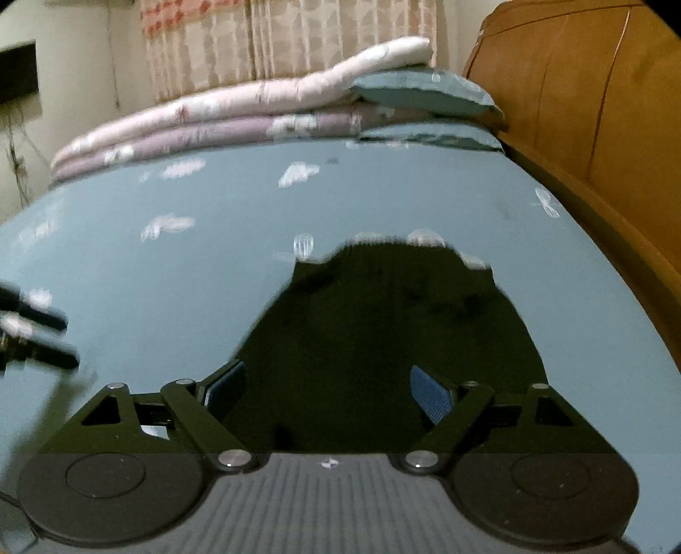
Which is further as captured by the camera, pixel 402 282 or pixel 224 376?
pixel 402 282

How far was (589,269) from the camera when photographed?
32.0cm

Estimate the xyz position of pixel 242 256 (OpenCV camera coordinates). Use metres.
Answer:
(-0.111, -0.046, 0.388)

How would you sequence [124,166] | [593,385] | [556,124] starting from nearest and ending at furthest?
[593,385]
[556,124]
[124,166]

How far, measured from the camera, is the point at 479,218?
0.434 metres

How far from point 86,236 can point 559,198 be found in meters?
0.966

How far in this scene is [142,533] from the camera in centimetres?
3.2

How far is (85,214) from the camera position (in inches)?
24.33

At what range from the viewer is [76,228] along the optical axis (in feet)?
1.818

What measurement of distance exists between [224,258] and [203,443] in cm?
35.1

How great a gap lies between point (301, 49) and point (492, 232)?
7.404 ft

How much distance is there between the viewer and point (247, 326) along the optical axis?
0.958ft

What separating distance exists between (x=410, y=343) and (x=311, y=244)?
22.5 cm

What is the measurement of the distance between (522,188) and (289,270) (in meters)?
0.502

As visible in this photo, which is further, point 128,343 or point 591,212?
point 591,212

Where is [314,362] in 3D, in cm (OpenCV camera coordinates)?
(-1.0, 4.7, 20.9)

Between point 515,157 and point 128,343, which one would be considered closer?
point 128,343

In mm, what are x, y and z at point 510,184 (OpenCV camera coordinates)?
(374, -224, 550)

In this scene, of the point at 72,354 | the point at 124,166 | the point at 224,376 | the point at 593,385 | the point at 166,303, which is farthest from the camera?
the point at 124,166

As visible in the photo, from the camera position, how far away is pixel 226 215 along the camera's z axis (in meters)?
0.488

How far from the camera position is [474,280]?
24.2 centimetres

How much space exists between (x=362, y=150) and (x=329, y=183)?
0.833 feet

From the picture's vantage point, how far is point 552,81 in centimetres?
45.5
